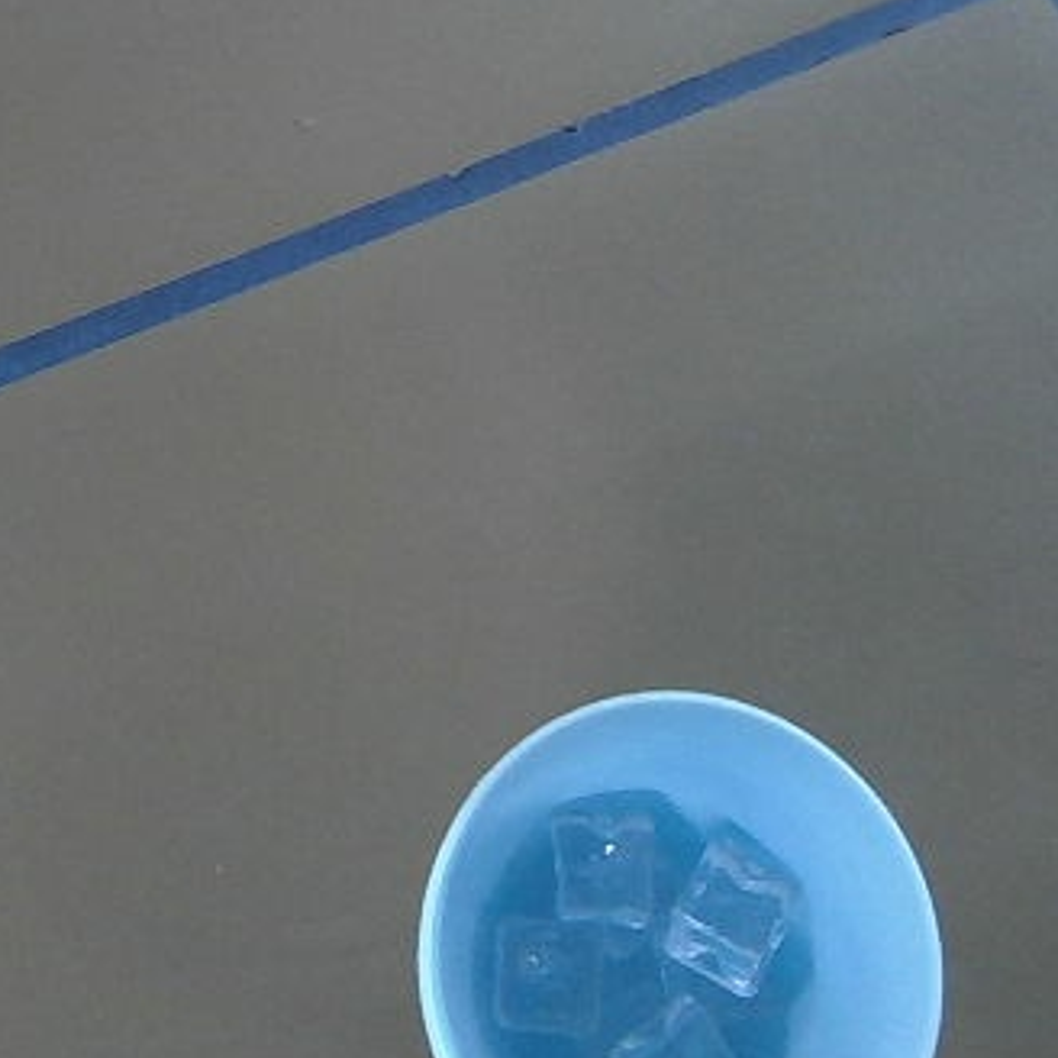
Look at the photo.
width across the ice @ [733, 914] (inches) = 0.7
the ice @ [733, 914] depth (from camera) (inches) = 10.7
